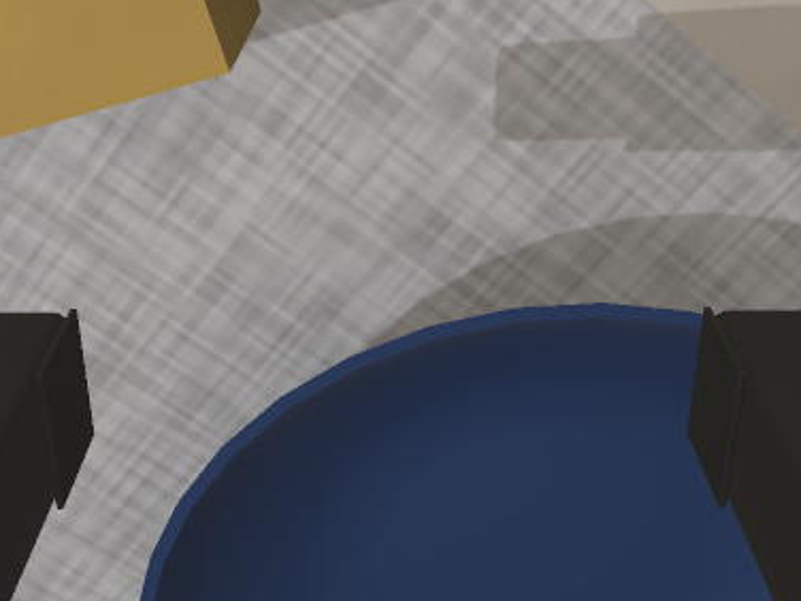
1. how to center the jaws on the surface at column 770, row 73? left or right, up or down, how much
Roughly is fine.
Right by 8 cm; up by 1 cm.
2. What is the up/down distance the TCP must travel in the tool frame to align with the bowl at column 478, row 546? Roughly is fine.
Down by 11 cm.
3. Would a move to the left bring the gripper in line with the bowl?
No.
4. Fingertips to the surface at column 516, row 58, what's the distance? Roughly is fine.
Roughly 10 cm.
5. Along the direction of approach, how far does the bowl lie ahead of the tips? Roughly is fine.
Roughly 9 cm.
